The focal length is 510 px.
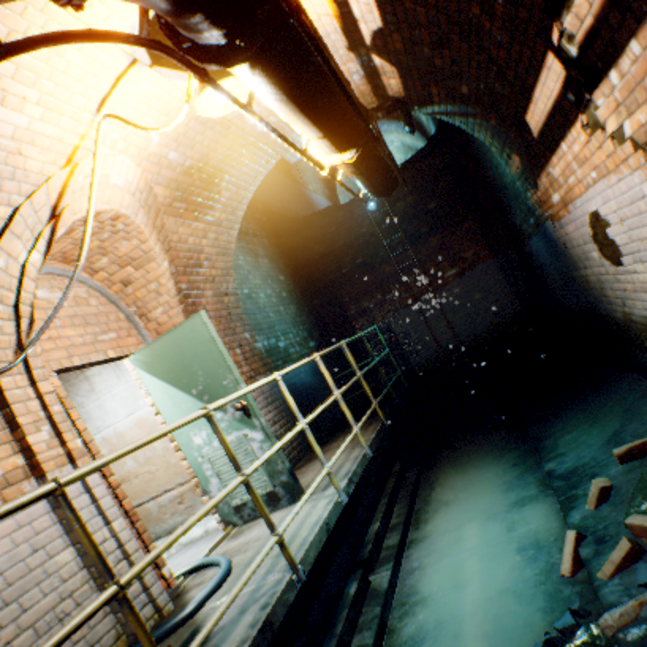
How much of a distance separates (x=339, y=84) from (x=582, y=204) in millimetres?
2764

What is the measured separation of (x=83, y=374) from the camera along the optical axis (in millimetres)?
6184

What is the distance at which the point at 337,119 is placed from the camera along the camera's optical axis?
12.3 feet

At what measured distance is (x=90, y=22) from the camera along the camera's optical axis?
12.0ft

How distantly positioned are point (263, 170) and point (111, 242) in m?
2.55

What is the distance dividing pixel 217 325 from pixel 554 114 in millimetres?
4771

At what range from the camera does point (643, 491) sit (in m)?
3.17

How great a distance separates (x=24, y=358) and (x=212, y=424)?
1.51m

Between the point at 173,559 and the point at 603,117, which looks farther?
the point at 173,559

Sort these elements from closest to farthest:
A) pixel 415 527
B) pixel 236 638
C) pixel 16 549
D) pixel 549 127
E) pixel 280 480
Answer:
pixel 236 638 → pixel 16 549 → pixel 549 127 → pixel 280 480 → pixel 415 527

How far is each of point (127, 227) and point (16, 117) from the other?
1.47 m

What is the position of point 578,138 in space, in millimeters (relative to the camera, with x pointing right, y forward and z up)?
(1993, 3797, 1430)

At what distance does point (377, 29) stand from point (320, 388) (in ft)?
20.3

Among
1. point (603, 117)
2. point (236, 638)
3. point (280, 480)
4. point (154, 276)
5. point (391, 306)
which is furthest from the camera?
point (391, 306)

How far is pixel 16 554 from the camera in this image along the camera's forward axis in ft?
11.3

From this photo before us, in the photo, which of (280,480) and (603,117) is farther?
(280,480)

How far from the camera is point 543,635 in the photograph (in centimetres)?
284

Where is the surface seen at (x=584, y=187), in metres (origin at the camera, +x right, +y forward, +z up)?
(2.31, 4.25, 1.19)

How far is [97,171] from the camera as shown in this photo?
14.3 feet

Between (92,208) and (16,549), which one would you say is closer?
(16,549)

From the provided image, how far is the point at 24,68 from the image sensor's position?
3735mm

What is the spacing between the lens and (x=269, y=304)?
9.39m

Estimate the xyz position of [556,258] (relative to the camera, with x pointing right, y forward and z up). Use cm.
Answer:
(345, 712, 94)
